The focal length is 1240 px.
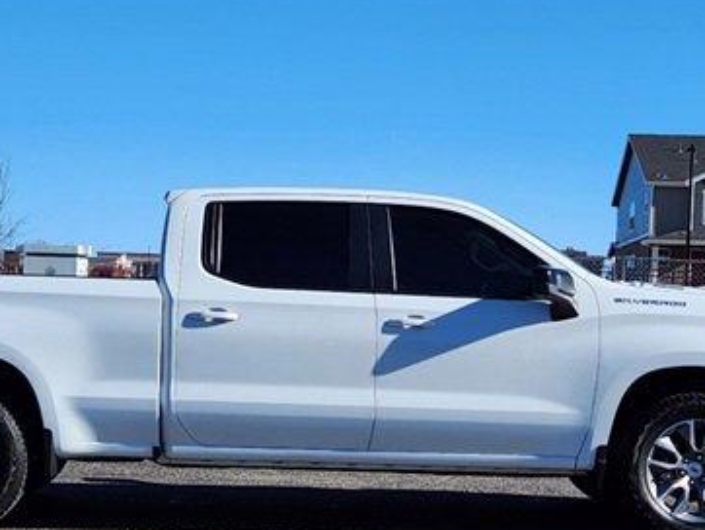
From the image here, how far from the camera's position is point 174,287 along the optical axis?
685 cm

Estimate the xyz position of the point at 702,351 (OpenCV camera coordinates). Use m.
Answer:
(1.90, 0.47, 6.86)

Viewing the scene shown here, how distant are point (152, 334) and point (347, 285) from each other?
1109 mm

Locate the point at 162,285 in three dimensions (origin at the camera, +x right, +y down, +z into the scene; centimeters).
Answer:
(-105, 11, 687)

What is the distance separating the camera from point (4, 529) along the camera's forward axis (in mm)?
6901

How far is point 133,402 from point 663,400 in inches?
115

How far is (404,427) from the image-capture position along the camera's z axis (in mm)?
6773

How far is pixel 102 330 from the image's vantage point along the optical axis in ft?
22.2

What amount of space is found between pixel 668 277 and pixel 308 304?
924 inches

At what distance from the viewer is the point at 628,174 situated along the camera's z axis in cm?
6466

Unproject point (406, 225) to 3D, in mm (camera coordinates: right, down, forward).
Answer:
(301, -224, 7080)

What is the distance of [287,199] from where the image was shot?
281 inches

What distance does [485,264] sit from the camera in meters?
7.03

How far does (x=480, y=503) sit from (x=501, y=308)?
1918 millimetres

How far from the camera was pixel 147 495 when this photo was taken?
8.25 meters

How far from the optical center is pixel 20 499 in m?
7.30

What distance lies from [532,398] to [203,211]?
2.12 m

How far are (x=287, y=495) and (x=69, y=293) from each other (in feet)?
7.75
